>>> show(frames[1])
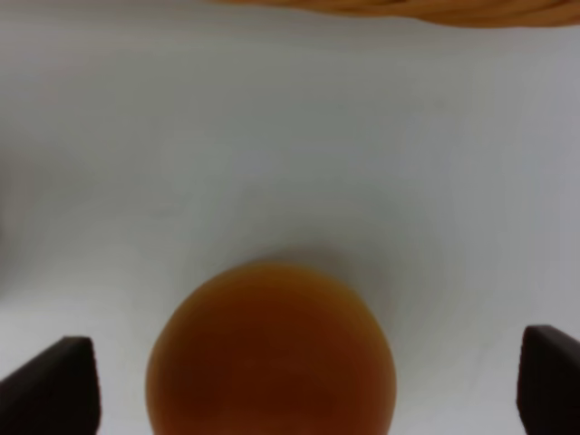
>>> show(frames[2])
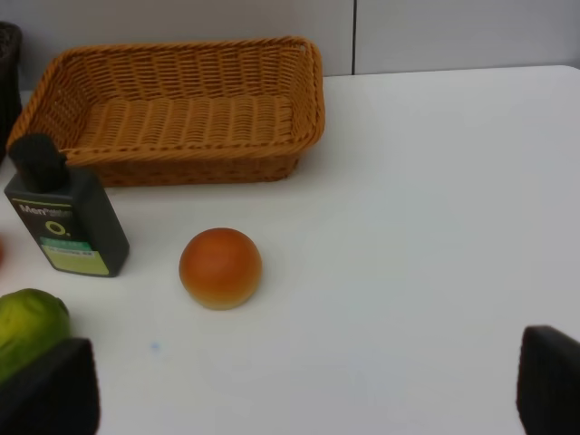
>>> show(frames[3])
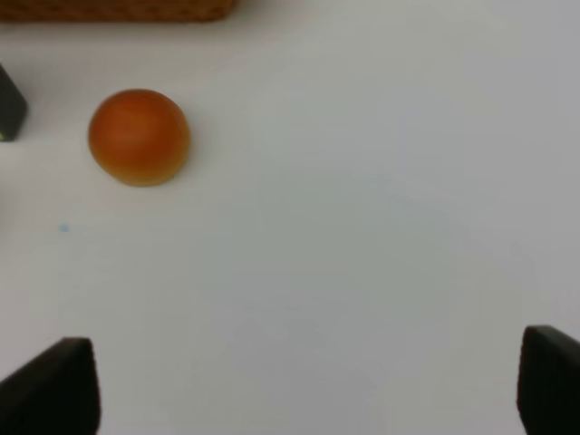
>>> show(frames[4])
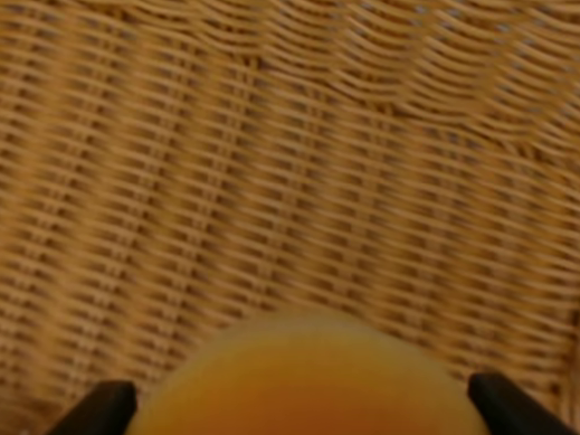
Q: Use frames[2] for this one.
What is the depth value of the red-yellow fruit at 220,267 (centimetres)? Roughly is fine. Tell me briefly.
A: The red-yellow fruit at 220,267 sits about 42 centimetres away.
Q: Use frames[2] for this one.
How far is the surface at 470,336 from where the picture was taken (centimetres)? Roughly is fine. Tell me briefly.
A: Roughly 41 centimetres from the viewpoint.
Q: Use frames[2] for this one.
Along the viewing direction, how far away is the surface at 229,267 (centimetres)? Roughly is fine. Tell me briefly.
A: The camera is 42 centimetres from the surface at 229,267.
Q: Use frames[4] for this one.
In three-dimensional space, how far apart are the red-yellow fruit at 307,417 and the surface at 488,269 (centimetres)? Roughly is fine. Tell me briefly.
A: It's about 17 centimetres.
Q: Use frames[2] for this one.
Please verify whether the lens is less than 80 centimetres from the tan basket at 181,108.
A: Yes.
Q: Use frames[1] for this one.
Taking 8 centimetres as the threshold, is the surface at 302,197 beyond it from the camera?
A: Yes.
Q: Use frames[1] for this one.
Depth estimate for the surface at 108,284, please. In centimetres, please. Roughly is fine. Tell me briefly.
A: The surface at 108,284 sits about 17 centimetres away.
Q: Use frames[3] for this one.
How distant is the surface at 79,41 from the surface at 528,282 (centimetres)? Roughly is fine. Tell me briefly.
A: It's about 37 centimetres.
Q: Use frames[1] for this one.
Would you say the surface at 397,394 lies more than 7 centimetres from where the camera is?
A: Yes.
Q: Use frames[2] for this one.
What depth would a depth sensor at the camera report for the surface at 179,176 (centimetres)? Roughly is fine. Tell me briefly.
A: The depth is 53 centimetres.
